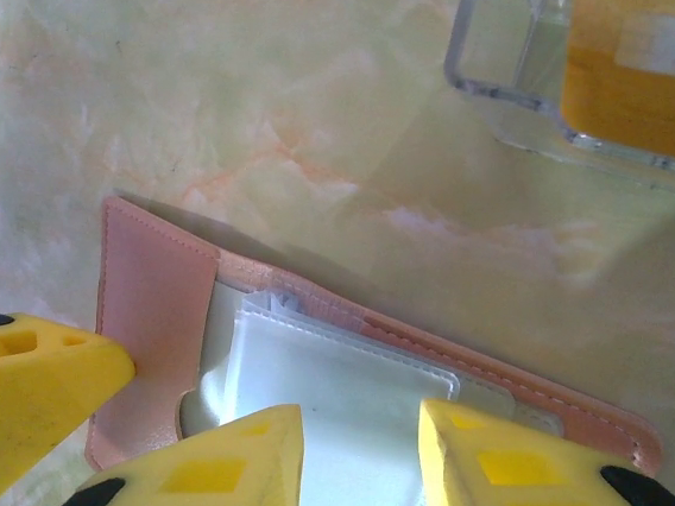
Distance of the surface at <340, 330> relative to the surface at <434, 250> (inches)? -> The distance is about 1.1 in.
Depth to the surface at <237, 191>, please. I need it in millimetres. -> The surface at <237, 191> sits about 123 mm away.
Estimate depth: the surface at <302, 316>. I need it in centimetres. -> Roughly 11.2 cm.
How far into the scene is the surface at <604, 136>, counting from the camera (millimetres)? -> It's 67 mm away.
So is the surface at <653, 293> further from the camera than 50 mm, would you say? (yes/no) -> yes
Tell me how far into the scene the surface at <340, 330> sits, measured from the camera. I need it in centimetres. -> The camera is 10.6 cm from the surface at <340, 330>.
